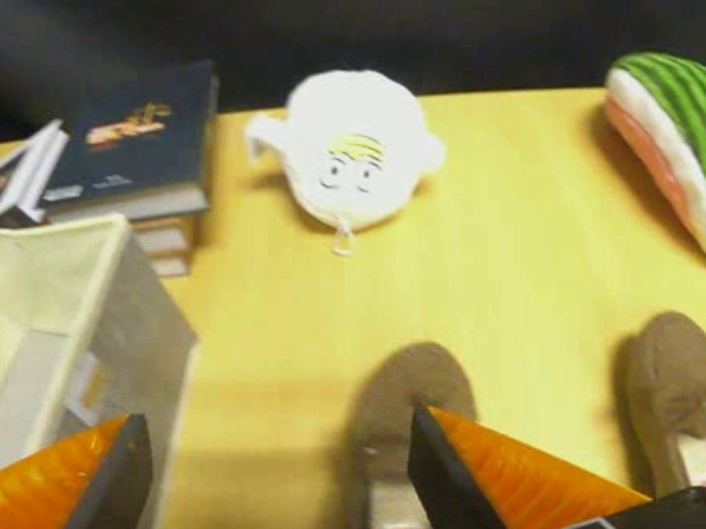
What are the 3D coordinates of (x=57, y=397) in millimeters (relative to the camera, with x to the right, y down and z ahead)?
(-144, 81, 229)

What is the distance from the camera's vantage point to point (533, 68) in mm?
819

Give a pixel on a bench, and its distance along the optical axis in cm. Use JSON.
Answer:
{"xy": [527, 283], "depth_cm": 46.5}

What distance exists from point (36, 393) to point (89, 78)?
625 millimetres

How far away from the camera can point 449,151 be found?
0.64 meters

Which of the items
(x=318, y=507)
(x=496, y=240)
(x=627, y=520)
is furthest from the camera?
(x=496, y=240)

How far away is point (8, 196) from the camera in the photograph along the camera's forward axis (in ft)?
1.52

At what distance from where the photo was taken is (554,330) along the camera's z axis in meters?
0.42

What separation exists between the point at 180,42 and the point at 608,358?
758 mm

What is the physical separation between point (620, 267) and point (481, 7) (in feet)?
1.74

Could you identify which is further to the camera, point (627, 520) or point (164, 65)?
point (164, 65)

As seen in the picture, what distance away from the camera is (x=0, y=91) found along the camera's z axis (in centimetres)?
74.5

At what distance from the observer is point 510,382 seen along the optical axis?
1.291 ft

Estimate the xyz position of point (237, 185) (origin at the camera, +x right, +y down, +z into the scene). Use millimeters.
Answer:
(-141, -111, 635)

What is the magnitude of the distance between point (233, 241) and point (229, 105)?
1.313 feet

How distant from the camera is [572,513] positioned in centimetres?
9.0

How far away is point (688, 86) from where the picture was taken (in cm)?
43.7

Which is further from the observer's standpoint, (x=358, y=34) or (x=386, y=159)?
(x=358, y=34)
